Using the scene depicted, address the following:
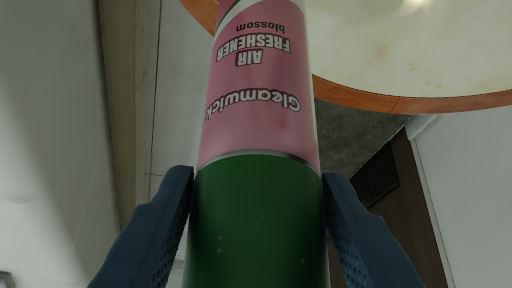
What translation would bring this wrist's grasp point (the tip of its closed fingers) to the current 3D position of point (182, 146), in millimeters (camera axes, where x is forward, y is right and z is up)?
(1363, -308, 9)

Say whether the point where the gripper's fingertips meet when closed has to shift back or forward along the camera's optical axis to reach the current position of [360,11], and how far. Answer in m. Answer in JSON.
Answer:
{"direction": "forward", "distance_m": 0.176}

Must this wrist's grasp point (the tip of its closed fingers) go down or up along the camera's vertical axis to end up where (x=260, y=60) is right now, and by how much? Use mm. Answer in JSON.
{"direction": "up", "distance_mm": 57}

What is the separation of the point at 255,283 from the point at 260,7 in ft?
0.454

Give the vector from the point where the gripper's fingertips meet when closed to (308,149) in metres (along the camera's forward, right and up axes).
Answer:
(-0.017, 0.021, 0.017)

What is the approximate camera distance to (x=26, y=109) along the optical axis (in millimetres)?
432

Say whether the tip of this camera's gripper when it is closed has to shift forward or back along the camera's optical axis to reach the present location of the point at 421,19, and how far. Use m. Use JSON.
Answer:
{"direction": "forward", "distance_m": 0.181}

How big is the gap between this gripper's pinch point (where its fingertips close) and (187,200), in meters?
0.036

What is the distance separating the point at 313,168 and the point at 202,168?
0.148 ft

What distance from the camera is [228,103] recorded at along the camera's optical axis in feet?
0.516

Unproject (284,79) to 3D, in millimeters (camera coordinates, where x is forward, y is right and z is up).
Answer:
(164, 13, 29)

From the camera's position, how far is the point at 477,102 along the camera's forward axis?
44.4 cm

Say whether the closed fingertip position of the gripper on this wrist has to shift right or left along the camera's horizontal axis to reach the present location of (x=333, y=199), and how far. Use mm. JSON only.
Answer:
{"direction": "right", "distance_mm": 30}

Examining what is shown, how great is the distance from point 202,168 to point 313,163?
0.045m

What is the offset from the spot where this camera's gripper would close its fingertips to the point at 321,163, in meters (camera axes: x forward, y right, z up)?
(1.430, 0.286, -0.066)

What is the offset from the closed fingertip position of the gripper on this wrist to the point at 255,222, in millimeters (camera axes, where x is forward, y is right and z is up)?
(-45, -1, -7)

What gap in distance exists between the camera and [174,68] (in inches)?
45.77

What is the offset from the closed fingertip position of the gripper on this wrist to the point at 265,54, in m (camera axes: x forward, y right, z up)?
(0.003, 0.004, 0.061)

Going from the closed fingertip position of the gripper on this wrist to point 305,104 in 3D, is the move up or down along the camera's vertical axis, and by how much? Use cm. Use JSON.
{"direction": "up", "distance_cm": 3.7}

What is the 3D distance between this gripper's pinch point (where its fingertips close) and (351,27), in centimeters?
25.1
